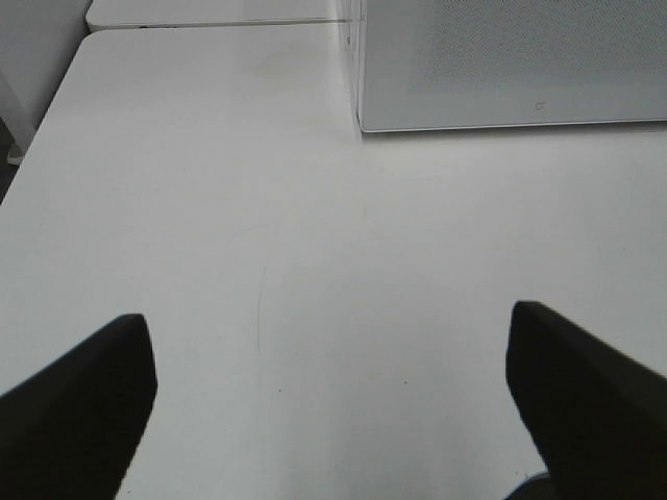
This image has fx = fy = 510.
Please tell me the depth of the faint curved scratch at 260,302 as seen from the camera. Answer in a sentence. Relative to the camera, the faint curved scratch at 260,302 sits at a depth of 41.3 cm.
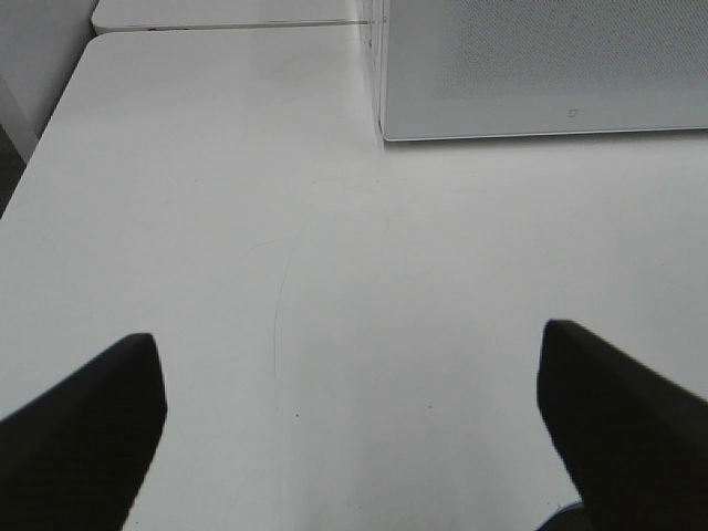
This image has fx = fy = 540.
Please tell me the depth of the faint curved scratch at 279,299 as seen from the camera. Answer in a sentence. Relative to the camera, the faint curved scratch at 279,299 sits at a depth of 42.7 cm.
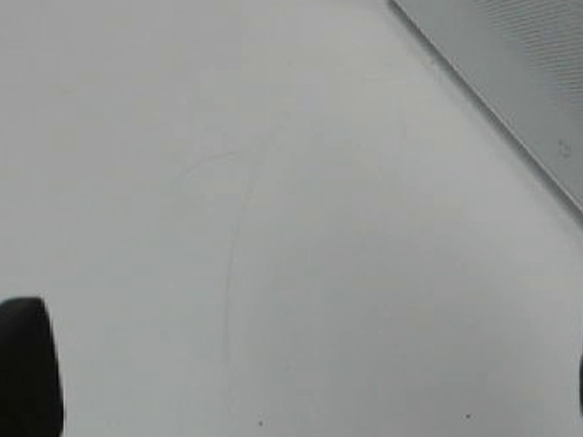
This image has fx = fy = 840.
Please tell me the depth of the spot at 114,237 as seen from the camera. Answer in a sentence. Relative to the camera, the spot at 114,237 sits at a depth of 43.4 cm.
